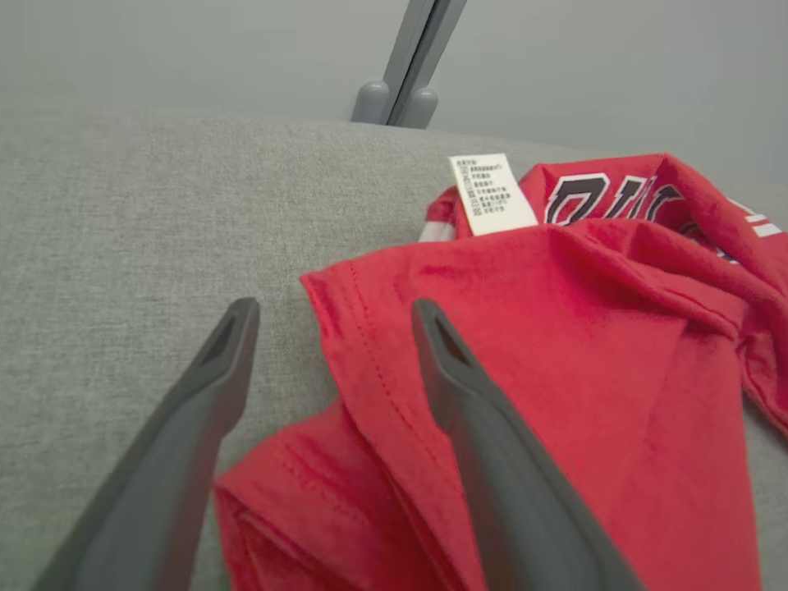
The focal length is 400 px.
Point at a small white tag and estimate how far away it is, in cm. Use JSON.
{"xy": [497, 206], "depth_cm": 14.2}
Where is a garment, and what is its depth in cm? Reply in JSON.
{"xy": [646, 306], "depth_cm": 15.3}
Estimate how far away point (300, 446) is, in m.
0.11
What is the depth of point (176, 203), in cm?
17.3
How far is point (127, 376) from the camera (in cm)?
12.5
